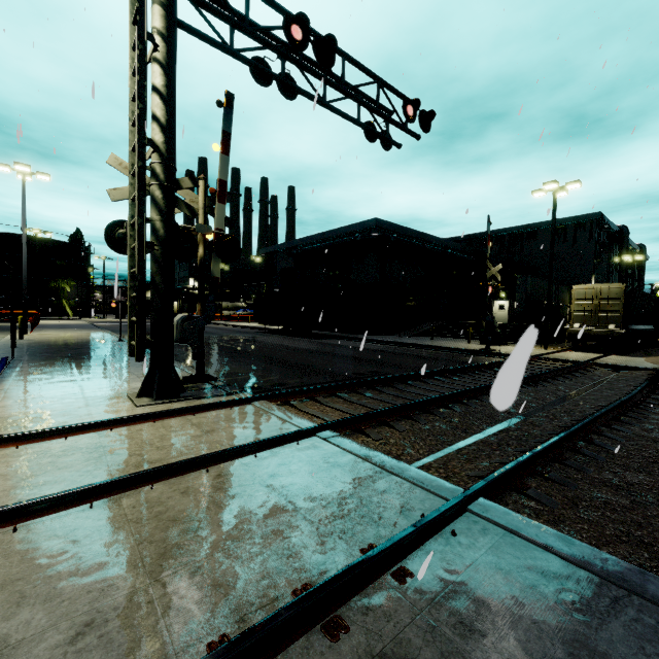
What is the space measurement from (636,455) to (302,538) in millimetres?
5299

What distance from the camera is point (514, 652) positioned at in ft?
5.94

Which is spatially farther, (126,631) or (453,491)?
(453,491)

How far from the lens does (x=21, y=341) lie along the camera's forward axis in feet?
53.7

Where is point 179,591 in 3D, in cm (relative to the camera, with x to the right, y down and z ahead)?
(-97, 170, 213)

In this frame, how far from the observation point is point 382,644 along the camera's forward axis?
72.2 inches

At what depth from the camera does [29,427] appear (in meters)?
4.89

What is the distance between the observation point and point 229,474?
12.1 feet

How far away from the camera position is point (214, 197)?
864cm

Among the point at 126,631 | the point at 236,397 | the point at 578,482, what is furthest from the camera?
the point at 236,397

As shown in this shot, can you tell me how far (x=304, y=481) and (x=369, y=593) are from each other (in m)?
1.52

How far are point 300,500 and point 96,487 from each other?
1.92 m

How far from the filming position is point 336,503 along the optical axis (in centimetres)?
319

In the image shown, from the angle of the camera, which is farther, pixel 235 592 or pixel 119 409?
pixel 119 409

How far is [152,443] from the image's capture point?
447 centimetres

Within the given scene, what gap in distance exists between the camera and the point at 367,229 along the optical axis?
31.0 metres

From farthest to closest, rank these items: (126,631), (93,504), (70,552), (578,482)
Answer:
(578,482)
(93,504)
(70,552)
(126,631)

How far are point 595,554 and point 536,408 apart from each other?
238 inches

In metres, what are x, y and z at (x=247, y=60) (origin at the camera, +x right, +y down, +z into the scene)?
(-1.94, -6.38, 7.80)

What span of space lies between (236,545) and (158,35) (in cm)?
843

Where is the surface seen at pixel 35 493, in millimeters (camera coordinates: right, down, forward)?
(-2846, 1590, 3189)

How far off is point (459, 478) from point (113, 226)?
7.50 m

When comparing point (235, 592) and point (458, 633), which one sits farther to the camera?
point (235, 592)
